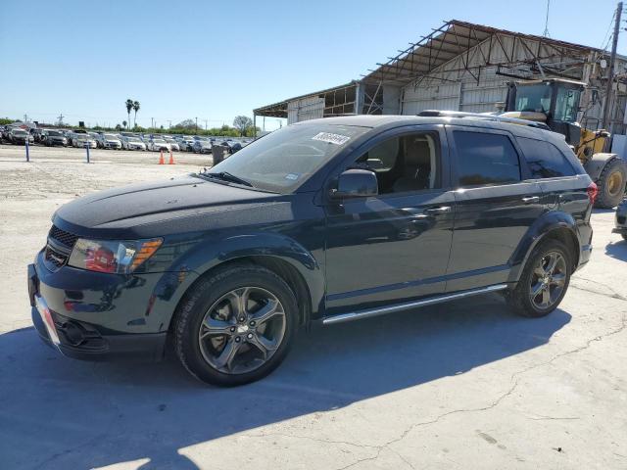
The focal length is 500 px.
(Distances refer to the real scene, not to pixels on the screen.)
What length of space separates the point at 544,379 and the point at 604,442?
74cm

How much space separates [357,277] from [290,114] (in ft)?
142

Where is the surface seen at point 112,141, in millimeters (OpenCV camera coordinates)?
(-17374, -8074, 43312)

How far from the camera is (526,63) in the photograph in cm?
2439

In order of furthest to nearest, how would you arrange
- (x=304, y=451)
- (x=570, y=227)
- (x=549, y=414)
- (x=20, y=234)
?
1. (x=20, y=234)
2. (x=570, y=227)
3. (x=549, y=414)
4. (x=304, y=451)

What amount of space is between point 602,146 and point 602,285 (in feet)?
32.9

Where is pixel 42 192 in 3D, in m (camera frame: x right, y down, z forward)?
(-6.35, -1.00, 11.77)

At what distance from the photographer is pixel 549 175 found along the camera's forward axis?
15.6 feet

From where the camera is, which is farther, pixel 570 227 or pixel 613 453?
pixel 570 227

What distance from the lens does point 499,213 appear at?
425 centimetres

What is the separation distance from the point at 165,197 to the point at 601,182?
12.6 m

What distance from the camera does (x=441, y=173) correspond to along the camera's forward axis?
13.2ft

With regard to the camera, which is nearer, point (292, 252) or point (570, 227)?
point (292, 252)

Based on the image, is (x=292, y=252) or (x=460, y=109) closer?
(x=292, y=252)

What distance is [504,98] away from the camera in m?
27.3

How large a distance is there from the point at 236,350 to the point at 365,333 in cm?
139

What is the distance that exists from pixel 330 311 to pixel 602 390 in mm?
1981

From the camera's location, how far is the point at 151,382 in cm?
324

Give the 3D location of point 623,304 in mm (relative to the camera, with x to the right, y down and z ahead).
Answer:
(3326, 741, 5383)

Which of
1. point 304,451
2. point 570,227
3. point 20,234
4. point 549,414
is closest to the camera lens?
point 304,451

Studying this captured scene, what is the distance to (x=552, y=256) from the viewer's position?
4.80 m

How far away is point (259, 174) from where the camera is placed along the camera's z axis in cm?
383

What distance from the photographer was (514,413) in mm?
3133
